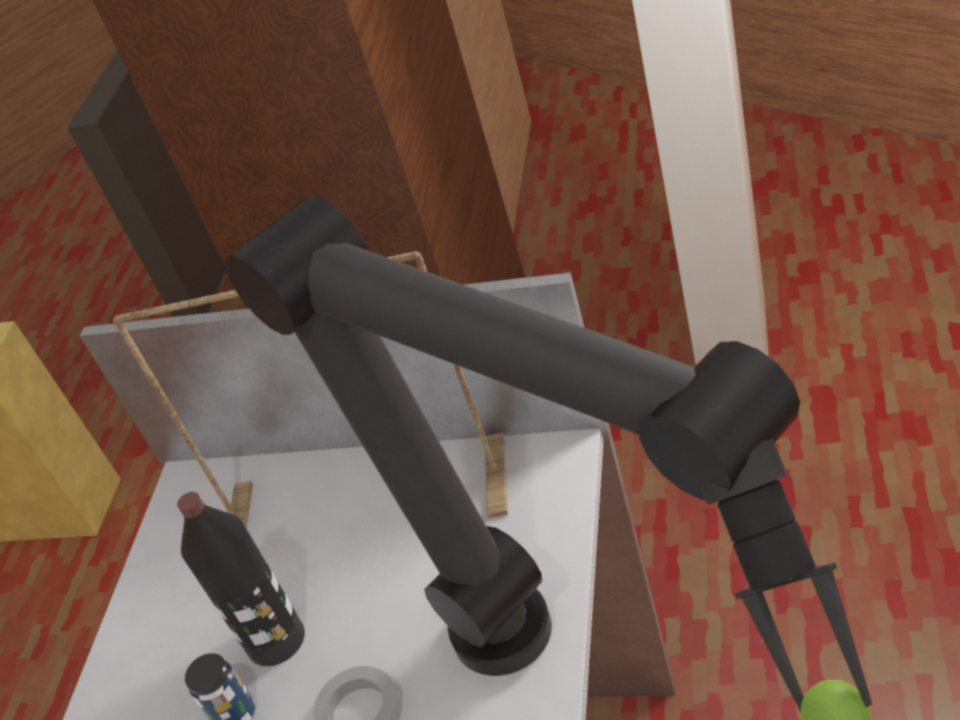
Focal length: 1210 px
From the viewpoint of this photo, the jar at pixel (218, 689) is 1.57 m away.
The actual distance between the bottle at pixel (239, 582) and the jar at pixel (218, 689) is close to 0.14 m.
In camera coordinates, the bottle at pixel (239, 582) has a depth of 1.57 m.
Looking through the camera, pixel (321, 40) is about 2.23 m away.
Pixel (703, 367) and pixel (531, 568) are 0.50 m apart.
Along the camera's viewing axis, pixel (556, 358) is 1.16 m out.
